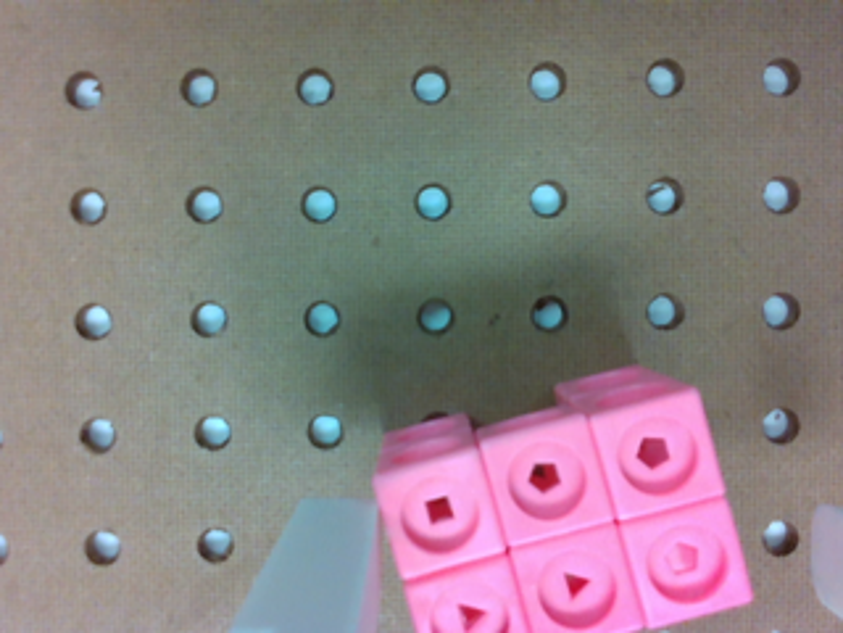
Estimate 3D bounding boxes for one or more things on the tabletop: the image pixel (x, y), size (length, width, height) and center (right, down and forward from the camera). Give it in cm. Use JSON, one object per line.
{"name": "pink plastic block", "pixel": [433, 494], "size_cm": [2.1, 1.9, 4.0], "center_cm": [0.3, 3.3, 16.1]}

